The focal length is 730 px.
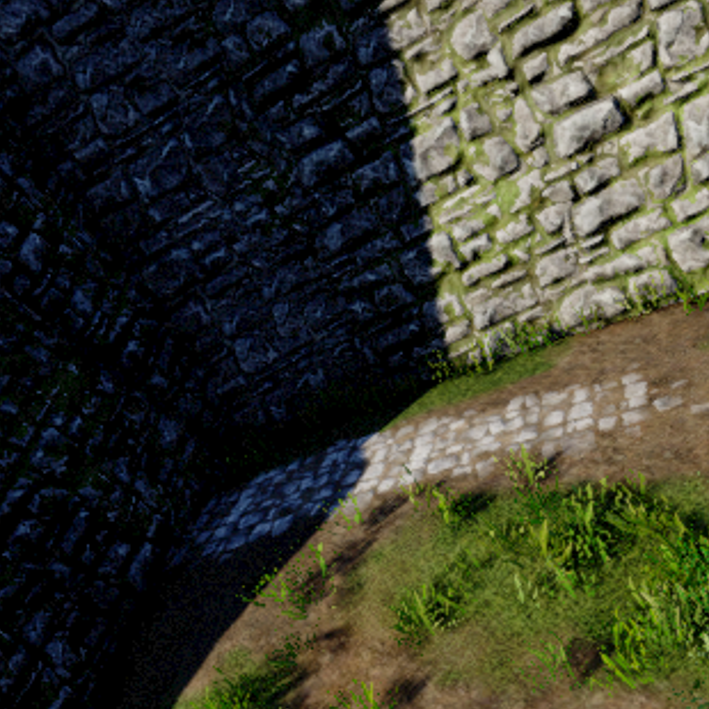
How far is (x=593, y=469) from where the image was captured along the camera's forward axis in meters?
7.33

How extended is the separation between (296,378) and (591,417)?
212 inches

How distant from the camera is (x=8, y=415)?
30.0 feet

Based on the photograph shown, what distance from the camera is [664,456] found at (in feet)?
23.0

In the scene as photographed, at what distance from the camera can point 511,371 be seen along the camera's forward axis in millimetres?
10379

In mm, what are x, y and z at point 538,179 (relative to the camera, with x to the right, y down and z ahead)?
(2636, -2348, 10628)

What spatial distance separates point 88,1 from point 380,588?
919cm

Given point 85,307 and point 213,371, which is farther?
point 213,371

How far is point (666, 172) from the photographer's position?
10030mm

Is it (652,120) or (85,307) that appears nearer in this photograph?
(652,120)

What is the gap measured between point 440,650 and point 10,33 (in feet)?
34.1

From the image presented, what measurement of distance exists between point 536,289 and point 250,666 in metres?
6.73

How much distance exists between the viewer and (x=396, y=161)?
11123mm

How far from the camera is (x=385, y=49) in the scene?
10836 millimetres

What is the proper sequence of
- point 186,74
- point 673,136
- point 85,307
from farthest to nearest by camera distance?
point 186,74 → point 85,307 → point 673,136

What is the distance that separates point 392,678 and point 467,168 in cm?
730

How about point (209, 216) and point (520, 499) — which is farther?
point (209, 216)

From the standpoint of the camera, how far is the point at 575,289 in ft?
35.4

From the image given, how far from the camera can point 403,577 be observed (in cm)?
726

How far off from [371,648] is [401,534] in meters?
1.40

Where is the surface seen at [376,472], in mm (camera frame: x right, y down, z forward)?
(311, 1571, 9422)

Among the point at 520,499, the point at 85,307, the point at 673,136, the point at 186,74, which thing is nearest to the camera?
the point at 520,499

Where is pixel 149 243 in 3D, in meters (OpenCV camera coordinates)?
(-2.98, -1.51, 12.09)
